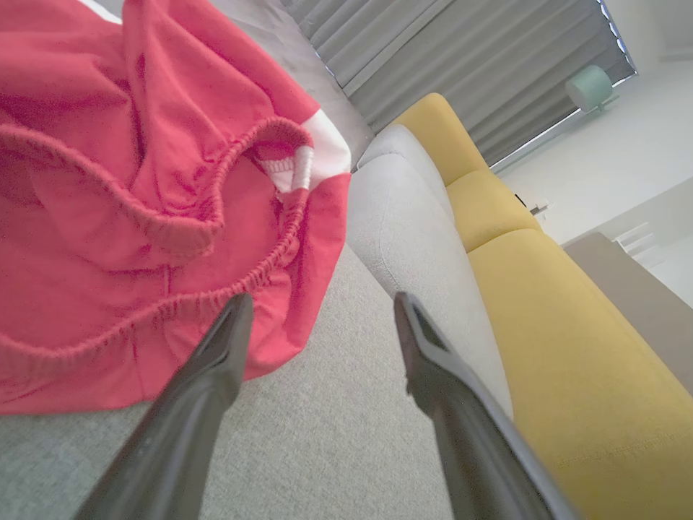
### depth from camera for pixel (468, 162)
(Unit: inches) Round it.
106 inches

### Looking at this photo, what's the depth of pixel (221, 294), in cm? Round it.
14 centimeters

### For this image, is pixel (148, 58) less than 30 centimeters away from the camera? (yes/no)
Yes

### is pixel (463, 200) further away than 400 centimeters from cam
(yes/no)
No

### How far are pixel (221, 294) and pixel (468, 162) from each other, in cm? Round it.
282 centimeters

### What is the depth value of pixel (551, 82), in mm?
3171 millimeters

